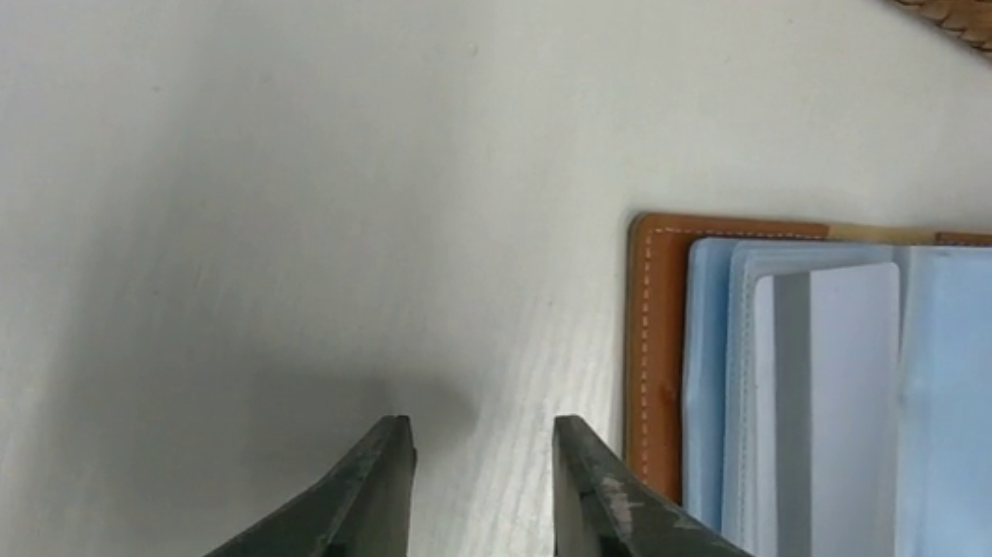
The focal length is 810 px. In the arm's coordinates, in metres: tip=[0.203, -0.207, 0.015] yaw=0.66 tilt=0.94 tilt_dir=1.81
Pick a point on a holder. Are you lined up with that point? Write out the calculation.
Holder: pixel (974, 407)
Where the gripper would land if lowered straight down: (458, 428)
Error right in the image: about 0.143 m
Error up in the image: about -0.005 m (measured parallel to the ground, though from here the point appears above the landing spot)
Image right, in the arm's axes = (cos(yaw), sin(yaw)) = (cos(0.66), sin(0.66)) = (0.790, 0.613)
Image up, in the arm's axes = (-sin(yaw), cos(yaw)) = (-0.613, 0.790)
Move = error right * image right + error up * image up = 0.143 * (0.790, 0.613) + (-0.005) * (-0.613, 0.790) = (0.116, 0.084) m
Goal = tip + move = (0.203, -0.207) + (0.116, 0.084) = (0.319, -0.123) m
Length of the move = sqrt(0.116^2 + 0.084^2) = 0.143 m
Lined up (within 0.02 m)? 0.143 >= 0.02, so no
